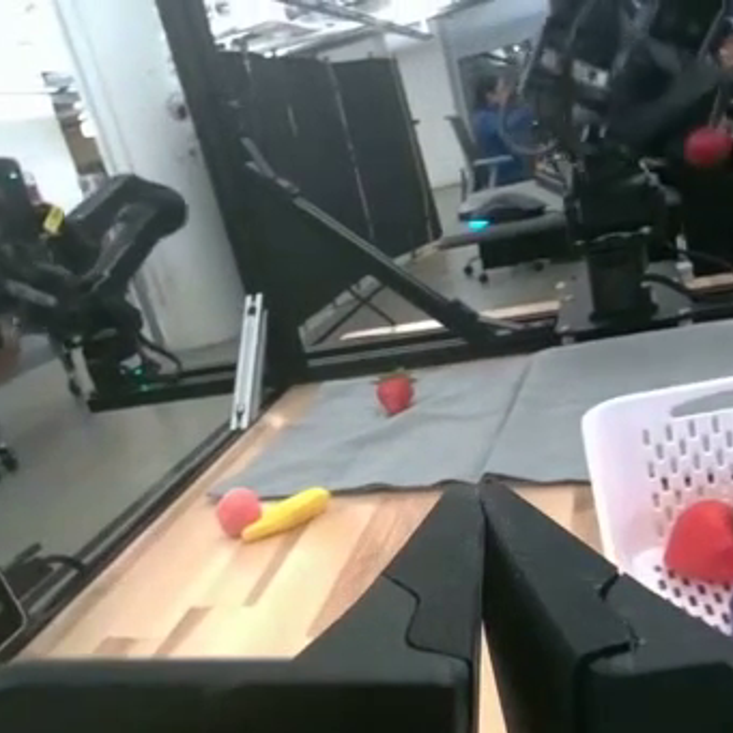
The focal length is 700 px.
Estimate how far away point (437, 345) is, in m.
0.73
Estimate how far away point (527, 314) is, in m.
0.77
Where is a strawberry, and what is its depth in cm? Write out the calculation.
Location: (710, 536)
Edges: (703, 580), (731, 501)
Size in pixels = √((731 - 703)² + (580 - 501)²) = 84 px
Physical size ≈ 3.9 cm
Depth = focal length × physical size / size in pixels = 700 × 3.9 / 84 = 32.5 cm
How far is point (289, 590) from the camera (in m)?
0.41
